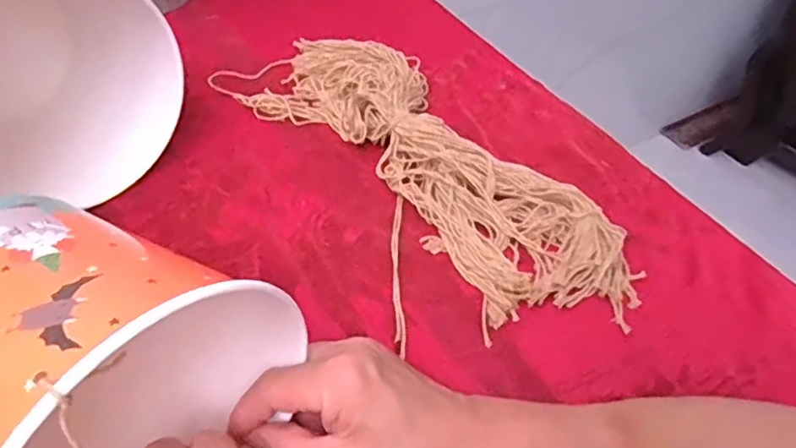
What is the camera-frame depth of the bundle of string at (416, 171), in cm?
49.5
